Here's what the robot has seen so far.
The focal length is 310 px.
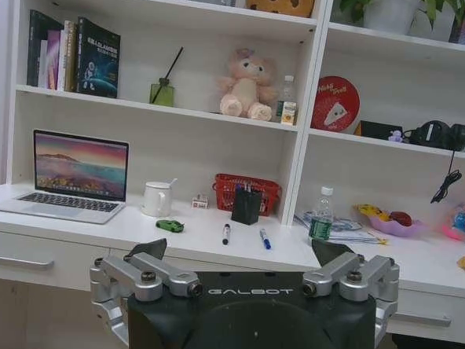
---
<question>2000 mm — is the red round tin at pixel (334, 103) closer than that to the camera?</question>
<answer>yep</answer>
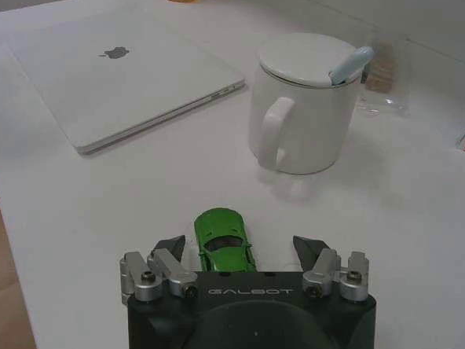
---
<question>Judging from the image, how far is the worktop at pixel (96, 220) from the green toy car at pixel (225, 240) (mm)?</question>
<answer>The segment joining the worktop at pixel (96, 220) and the green toy car at pixel (225, 240) has a length of 106 mm.</answer>
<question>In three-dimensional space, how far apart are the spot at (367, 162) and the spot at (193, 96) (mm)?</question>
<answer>Between the spot at (367, 162) and the spot at (193, 96), the distance is 190 mm.</answer>
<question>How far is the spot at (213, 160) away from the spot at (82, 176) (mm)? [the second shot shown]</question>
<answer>Measured in 3D, the distance from the spot at (213, 160) to the spot at (82, 176) is 117 mm.</answer>
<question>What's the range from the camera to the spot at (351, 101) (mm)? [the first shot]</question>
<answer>Looking through the camera, the spot at (351, 101) is about 870 mm away.</answer>
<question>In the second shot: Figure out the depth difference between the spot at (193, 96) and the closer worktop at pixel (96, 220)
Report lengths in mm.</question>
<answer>Measured from the camera, the spot at (193, 96) sits behind the worktop at pixel (96, 220) by 99 mm.</answer>
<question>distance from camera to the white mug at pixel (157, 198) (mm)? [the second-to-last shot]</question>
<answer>The white mug at pixel (157, 198) has a depth from the camera of 690 mm.</answer>
